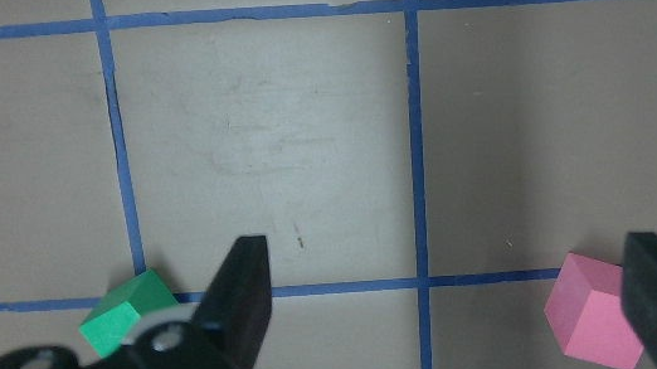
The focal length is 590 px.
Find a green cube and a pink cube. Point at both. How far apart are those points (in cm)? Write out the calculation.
Green cube: at (142, 295), depth: about 47.5 cm
Pink cube: at (592, 330), depth: about 45.8 cm
Difference in the image plane: about 35.8 cm
Depth difference = 47.5 - 45.8 = 1.7 cm
Straight-line distance = sqrt(difference in the image plane^2 + depth difference^2) = sqrt(35.8^2 + 1.7^2) = 35.8 cm
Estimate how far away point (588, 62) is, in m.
0.471
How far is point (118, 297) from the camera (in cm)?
47.1
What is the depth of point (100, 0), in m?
0.450
